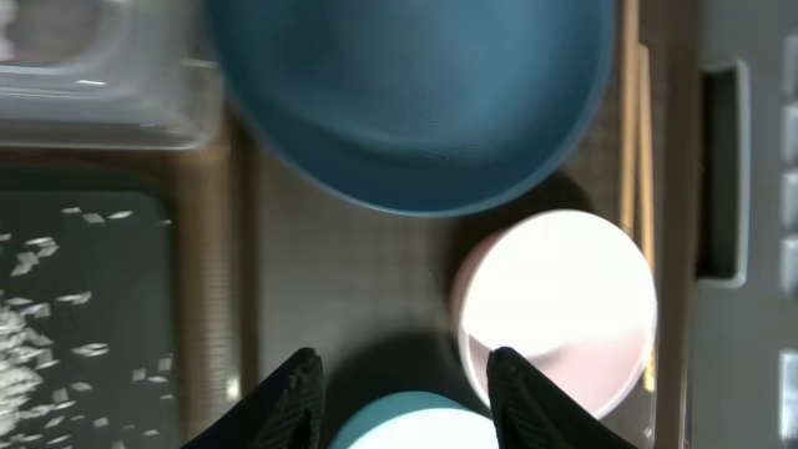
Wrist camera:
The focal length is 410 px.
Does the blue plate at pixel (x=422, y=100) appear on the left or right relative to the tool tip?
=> right
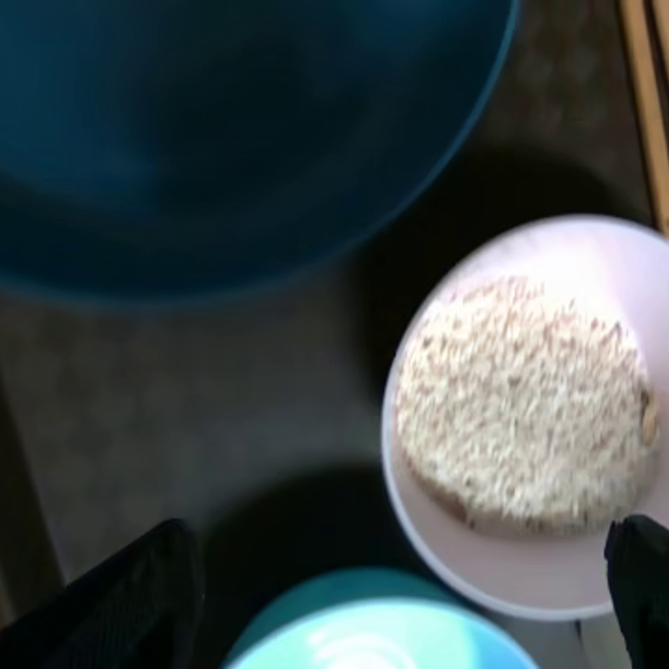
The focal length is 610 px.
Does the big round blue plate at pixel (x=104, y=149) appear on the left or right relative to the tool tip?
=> left
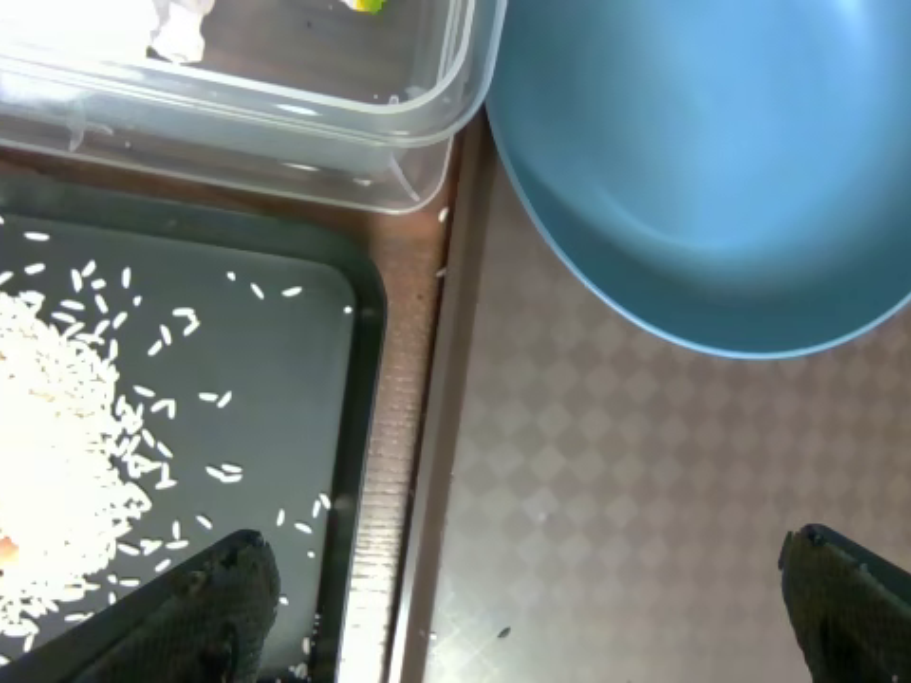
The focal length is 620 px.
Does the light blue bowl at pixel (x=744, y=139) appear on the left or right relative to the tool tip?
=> right
